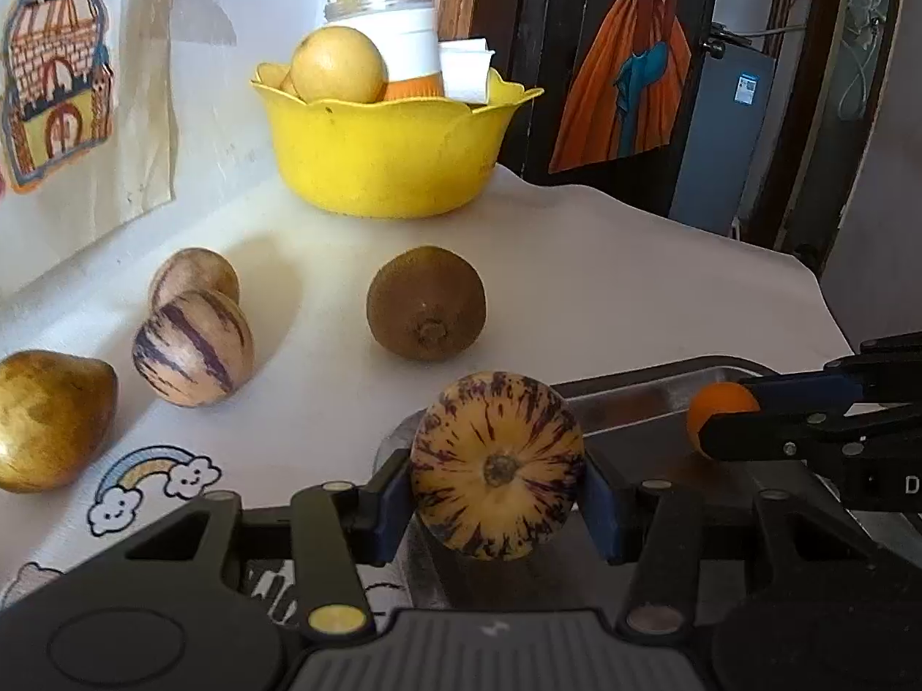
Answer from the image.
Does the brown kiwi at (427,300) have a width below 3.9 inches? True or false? true
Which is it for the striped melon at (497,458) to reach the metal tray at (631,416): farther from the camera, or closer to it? farther
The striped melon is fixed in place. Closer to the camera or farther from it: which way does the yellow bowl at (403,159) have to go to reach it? closer
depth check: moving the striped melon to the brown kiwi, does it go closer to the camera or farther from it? farther
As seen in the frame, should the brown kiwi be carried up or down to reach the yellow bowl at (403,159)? up
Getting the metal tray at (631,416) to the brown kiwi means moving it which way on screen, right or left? left
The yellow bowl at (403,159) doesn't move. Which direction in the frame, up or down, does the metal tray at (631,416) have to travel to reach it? up
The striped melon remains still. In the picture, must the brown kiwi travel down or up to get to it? down
